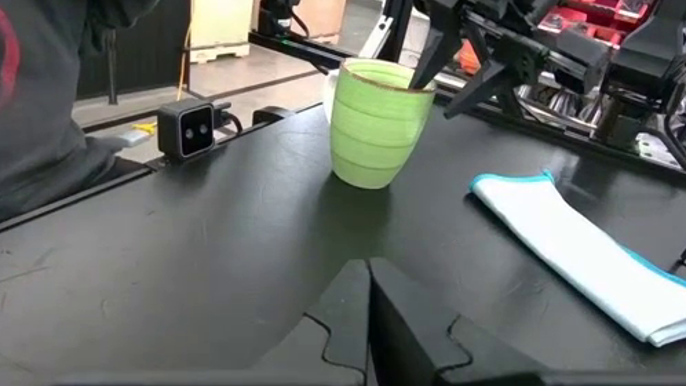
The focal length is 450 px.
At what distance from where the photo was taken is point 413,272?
338 mm

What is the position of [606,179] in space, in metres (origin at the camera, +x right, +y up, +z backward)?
(0.332, 0.016, -0.575)

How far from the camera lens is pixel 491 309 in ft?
1.047

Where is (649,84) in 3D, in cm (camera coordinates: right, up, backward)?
(39.0, 13.8, -58.5)

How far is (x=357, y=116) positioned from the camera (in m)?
0.392

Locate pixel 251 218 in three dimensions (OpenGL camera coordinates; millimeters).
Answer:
(-74, -21, -358)

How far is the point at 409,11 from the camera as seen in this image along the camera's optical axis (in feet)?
2.384

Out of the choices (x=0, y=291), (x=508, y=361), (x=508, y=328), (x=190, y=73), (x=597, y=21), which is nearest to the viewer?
(x=508, y=361)

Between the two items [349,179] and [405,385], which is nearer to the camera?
[405,385]

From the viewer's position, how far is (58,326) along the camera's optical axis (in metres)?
0.236

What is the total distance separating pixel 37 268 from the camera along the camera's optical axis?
26.7 centimetres

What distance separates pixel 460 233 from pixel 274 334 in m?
0.204

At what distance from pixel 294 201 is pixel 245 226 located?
2.27 inches

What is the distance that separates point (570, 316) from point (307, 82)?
3347 millimetres

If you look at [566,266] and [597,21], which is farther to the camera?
[597,21]

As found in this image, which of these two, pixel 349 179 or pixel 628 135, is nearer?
pixel 349 179

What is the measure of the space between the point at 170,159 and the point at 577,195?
445 millimetres

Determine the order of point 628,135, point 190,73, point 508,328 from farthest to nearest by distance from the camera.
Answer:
point 190,73
point 628,135
point 508,328

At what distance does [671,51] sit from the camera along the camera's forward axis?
1.837 ft

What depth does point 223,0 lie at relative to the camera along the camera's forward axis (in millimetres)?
3081

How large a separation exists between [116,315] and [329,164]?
0.267 metres

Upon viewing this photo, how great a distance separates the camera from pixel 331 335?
0.216ft

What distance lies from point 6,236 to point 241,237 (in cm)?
15.7
